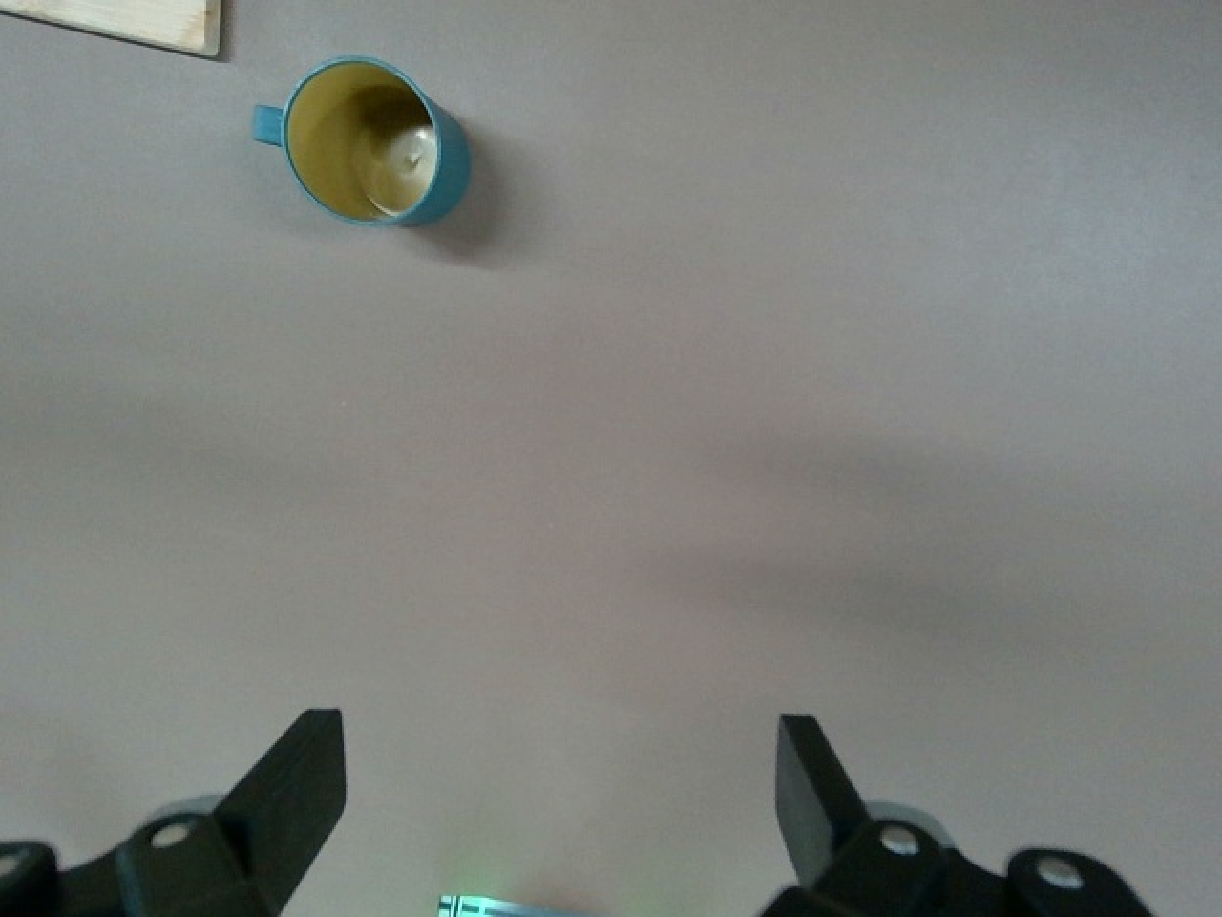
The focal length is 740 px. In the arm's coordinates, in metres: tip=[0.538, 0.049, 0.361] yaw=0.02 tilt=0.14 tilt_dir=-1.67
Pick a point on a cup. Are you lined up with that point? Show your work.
Cup: pixel (371, 140)
Spot straight below the gripper: (603, 412)
Error right in the picture ≈ -0.145 m
Error up in the picture ≈ 0.179 m
Picture right, in the arm's axes = (cos(yaw), sin(yaw)) = (cos(0.02), sin(0.02)) = (1.000, 0.020)
Picture up, in the arm's axes = (-sin(yaw), cos(yaw)) = (-0.020, 1.000)
Move = error right · picture right + error up · picture up = -0.145 · (1.000, 0.020) + 0.179 · (-0.020, 1.000) = (-0.149, 0.176) m
New position = tip + move = (0.538, 0.049) + (-0.149, 0.176) = (0.389, 0.225) m
Distance to move = √((-0.149)² + 0.176²) = 0.231 m
Lined up (within 0.02 m)? 0.231 ≥ 0.02, so no
